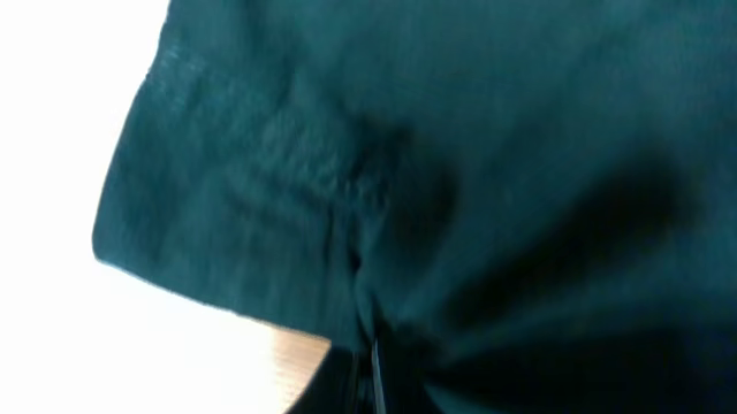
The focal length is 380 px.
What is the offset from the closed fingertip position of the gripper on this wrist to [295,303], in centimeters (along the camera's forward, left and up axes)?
(0.5, 1.9, 0.8)

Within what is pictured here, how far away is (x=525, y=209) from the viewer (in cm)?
10.7

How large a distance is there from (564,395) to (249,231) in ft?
0.343

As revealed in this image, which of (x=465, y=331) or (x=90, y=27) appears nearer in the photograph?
(x=90, y=27)

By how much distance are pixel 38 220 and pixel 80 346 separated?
3.5cm

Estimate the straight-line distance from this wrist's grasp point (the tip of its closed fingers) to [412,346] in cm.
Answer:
1.8

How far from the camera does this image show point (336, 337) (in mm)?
100

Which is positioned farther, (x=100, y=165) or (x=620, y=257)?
(x=620, y=257)

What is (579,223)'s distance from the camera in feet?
0.359

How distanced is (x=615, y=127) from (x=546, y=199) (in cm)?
2.9

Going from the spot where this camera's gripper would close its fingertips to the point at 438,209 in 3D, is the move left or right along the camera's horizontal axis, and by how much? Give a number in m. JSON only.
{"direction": "right", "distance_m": 0.021}

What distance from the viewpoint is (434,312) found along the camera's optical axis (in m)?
0.106

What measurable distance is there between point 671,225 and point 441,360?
79 mm

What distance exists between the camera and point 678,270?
109 millimetres

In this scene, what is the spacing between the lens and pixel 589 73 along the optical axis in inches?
4.12

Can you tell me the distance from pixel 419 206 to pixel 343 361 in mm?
50

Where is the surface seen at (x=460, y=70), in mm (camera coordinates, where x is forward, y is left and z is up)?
(103, -25, 38)

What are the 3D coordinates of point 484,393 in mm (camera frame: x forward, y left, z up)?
(112, -34, -56)

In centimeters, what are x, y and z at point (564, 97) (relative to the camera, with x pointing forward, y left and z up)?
(10.6, -5.6, 3.2)

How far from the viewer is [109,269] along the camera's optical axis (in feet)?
0.311

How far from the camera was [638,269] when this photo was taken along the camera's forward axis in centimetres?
11.0

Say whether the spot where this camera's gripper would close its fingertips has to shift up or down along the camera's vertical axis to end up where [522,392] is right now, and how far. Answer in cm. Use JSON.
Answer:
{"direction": "down", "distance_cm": 2.2}

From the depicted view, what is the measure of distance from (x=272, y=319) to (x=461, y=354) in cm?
5.5

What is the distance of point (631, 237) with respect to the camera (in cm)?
11.0
